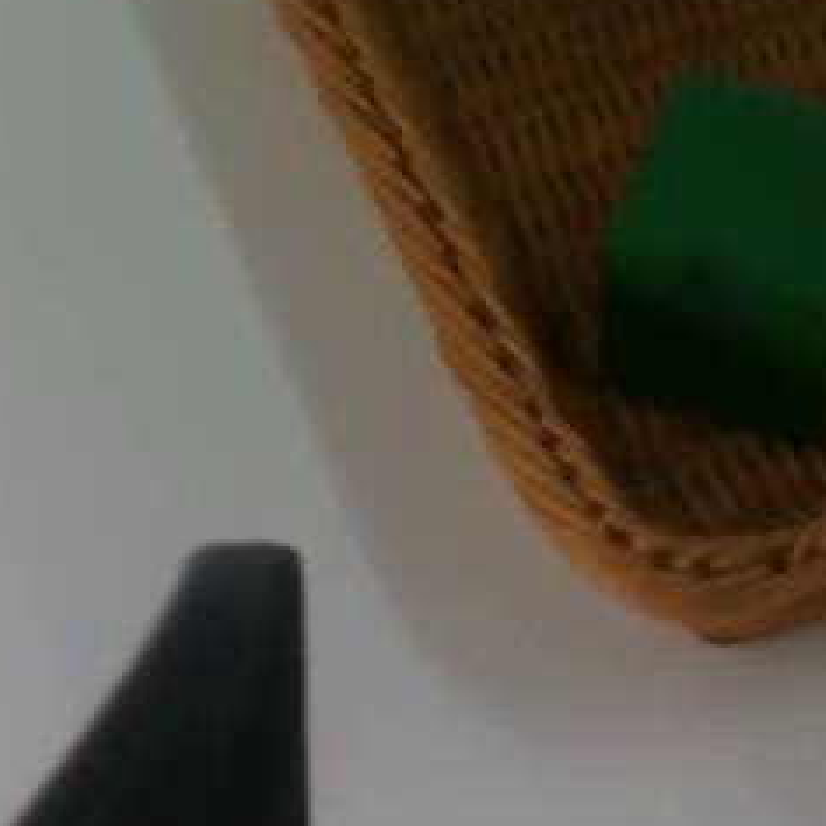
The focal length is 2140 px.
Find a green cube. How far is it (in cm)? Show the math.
Pixel: (747, 232)
Edge pixels: (703, 410), (785, 91)
Size in pixels = √((785 − 703)² + (410 − 91)²) = 329 px
True size ≈ 6.6 cm
Depth = focal length × true size / size in pixels = 2140 × 6.6 / 329 = 42.9 cm
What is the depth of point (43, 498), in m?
0.449
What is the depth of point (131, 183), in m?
0.502
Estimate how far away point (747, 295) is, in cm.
40.2
